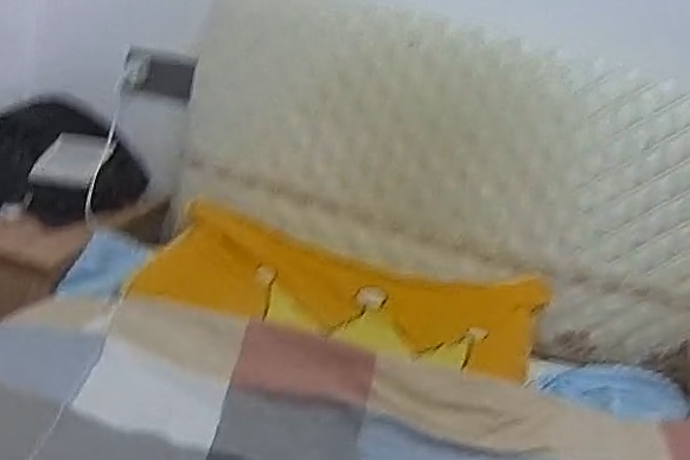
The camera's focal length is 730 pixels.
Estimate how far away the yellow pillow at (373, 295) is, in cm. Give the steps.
Actual size: about 60.7 cm
Opposite edges: (161, 247), (536, 332)
Size in the image = sqrt((536 - 161)^2 + (332 - 247)^2) = 385 px
Depth = focal length * actual size / size in the image = 730 * 60.7 / 385 = 115.1 cm
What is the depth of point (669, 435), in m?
1.037
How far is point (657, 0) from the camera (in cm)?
118.7
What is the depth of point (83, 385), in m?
0.803
